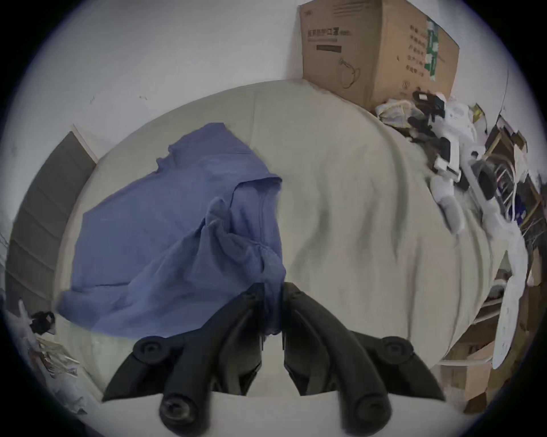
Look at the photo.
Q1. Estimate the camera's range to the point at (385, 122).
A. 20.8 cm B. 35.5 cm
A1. B

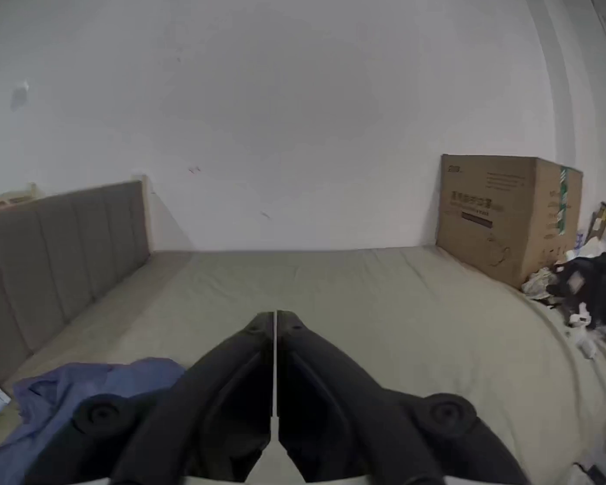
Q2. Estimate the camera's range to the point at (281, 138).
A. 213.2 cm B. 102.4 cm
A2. B

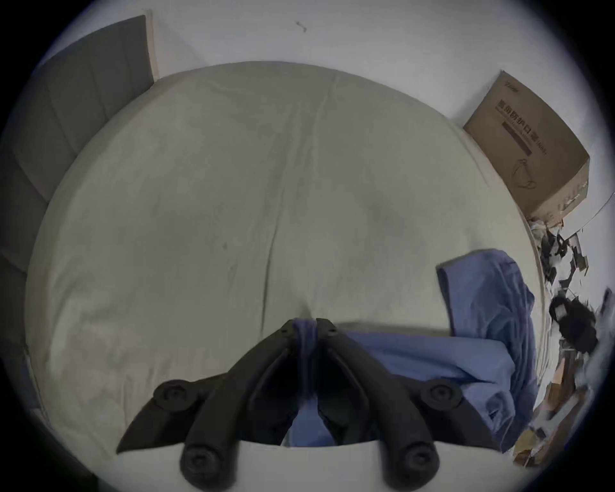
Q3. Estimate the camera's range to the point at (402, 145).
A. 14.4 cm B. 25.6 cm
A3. B

